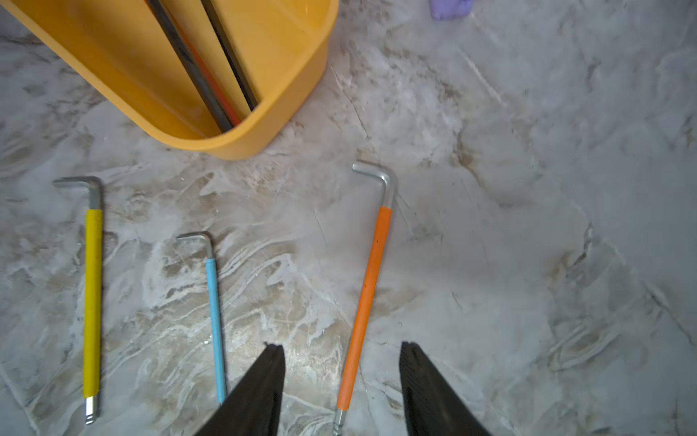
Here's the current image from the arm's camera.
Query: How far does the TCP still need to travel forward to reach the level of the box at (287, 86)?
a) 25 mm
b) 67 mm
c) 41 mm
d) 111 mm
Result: d
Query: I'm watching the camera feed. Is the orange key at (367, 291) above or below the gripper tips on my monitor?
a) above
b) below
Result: a
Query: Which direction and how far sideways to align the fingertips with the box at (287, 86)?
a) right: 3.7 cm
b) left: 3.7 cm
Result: b
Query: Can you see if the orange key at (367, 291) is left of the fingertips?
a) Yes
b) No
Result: b
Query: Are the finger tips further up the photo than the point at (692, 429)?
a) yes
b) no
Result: a
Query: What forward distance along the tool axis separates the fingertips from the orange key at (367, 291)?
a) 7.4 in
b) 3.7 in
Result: b
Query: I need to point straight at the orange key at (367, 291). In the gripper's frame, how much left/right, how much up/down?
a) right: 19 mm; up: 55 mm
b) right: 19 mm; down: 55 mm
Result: b
